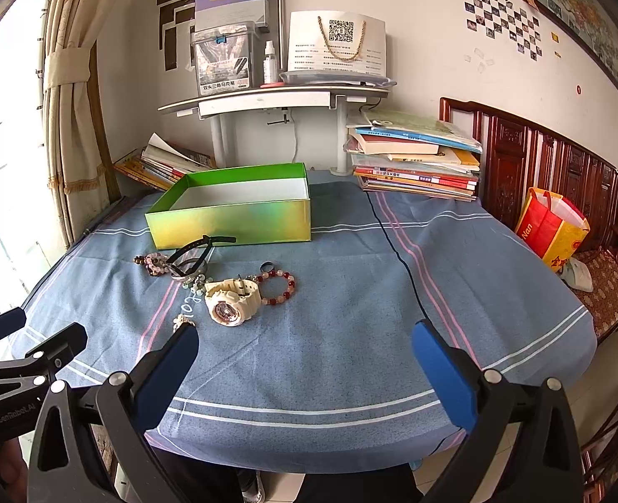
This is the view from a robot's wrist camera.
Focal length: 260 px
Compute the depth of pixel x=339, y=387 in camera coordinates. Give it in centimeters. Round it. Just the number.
21
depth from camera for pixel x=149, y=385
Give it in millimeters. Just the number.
62
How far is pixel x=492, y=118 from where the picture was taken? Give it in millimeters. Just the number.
623
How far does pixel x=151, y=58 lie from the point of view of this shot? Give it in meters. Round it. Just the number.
0.51
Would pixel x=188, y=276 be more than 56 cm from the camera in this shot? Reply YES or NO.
NO.
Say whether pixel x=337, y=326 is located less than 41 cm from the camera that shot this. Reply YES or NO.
YES.
